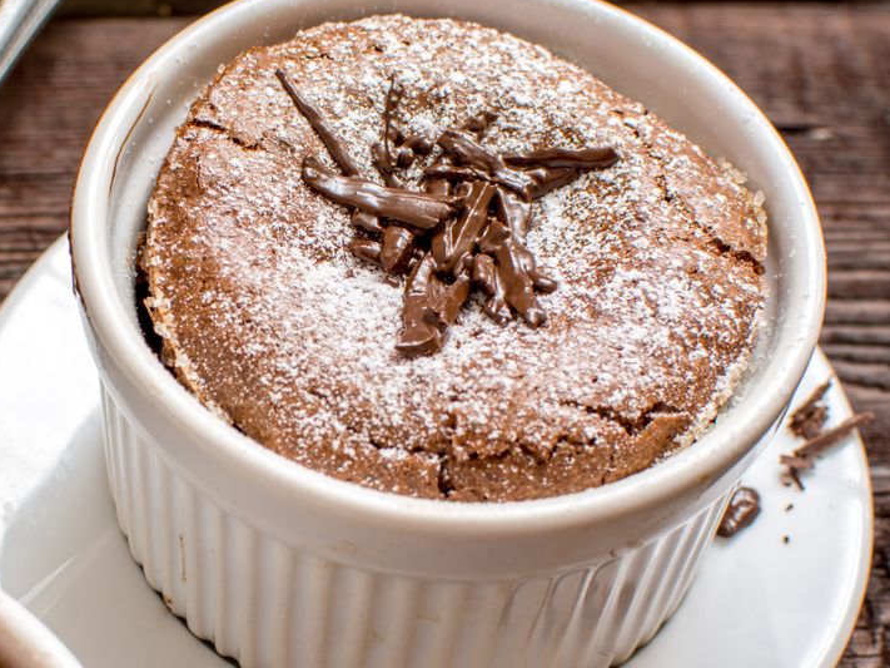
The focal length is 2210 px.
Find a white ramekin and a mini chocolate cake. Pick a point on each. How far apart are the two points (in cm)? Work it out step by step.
White ramekin: pixel (384, 549), depth ≈ 25.2 cm
Mini chocolate cake: pixel (448, 266), depth ≈ 26.6 cm
Difference in the image plane ≈ 3.5 cm
Depth difference = 26.6 - 25.2 = 1.4 cm
Distance = sqrt(difference in the image plane^2 + depth difference^2) = sqrt(3.5^2 + 1.4^2) = 3.8 cm
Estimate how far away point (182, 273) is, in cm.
26.8
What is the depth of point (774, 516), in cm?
29.9
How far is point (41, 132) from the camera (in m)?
0.359
